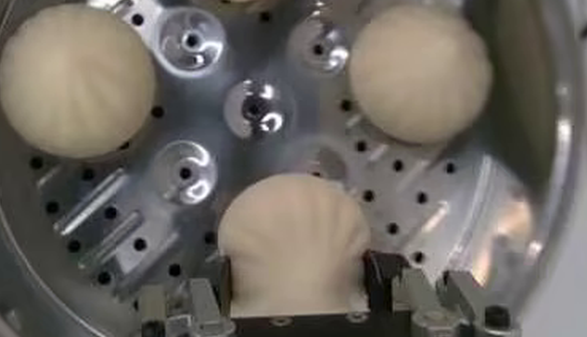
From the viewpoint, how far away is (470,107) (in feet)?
0.84

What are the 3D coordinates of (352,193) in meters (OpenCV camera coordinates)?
(0.032, 0.013, 0.290)

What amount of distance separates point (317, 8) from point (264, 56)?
40 millimetres

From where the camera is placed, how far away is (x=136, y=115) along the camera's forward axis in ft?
0.81

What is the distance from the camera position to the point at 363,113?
0.29 metres

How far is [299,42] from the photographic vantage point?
28.9 centimetres

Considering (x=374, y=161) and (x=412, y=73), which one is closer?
(x=412, y=73)

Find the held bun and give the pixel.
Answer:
(296, 244)

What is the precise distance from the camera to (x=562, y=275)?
19.03 inches

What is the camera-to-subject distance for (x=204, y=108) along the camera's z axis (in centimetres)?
28.4

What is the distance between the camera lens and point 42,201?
0.27 m

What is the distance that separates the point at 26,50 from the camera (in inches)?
8.72

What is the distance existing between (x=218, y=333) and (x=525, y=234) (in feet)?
0.55

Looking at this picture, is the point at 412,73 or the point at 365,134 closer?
the point at 412,73

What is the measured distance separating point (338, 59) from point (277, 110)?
44 millimetres

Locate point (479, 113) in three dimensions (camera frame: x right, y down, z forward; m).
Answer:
(0.099, -0.029, 0.282)

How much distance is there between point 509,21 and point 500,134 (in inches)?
2.23
